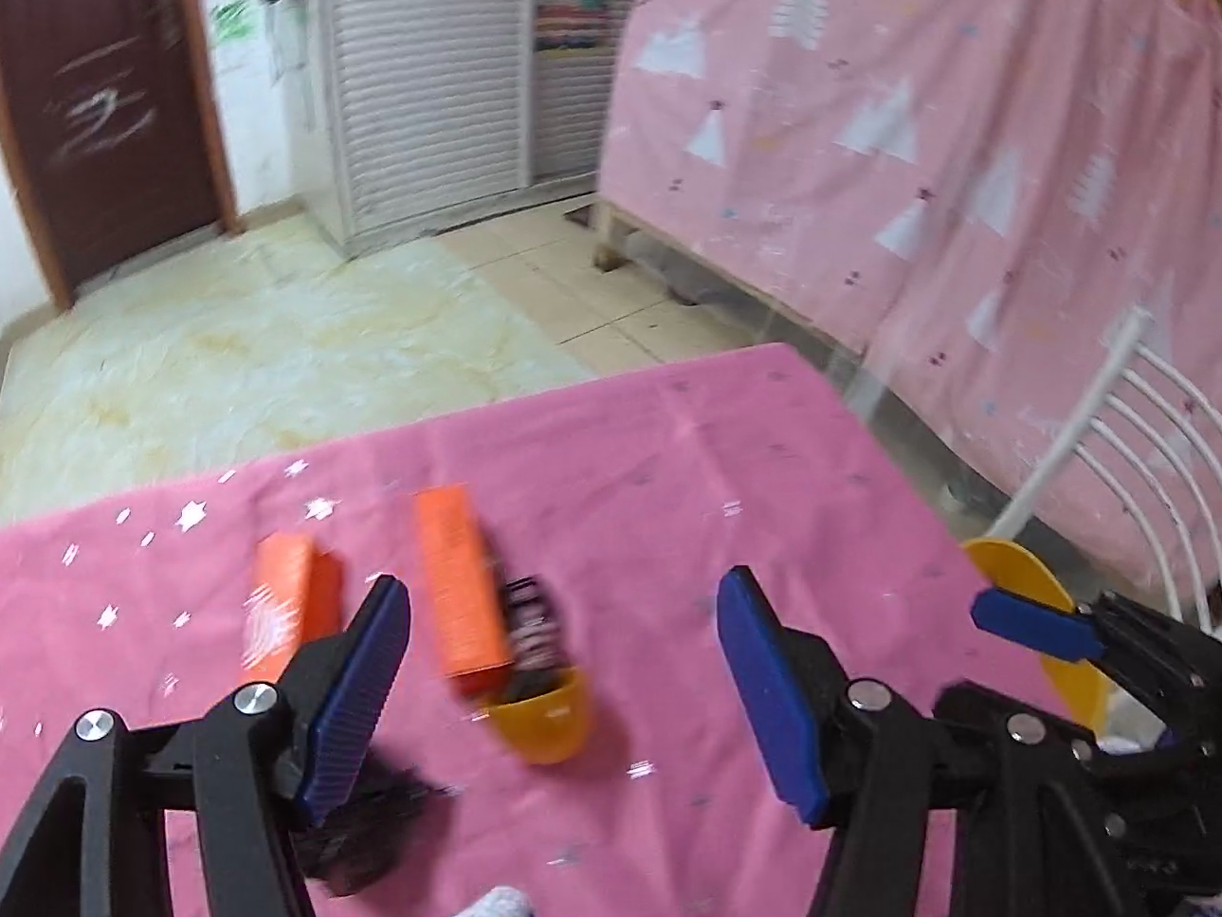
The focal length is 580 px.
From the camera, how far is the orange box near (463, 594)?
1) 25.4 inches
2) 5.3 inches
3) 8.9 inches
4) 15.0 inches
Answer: 3
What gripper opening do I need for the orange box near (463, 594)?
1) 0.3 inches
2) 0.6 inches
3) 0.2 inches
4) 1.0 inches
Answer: 4
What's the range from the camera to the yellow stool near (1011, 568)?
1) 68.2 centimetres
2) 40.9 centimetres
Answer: 2
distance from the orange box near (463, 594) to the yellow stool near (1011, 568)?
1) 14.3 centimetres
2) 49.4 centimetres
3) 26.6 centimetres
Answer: 2
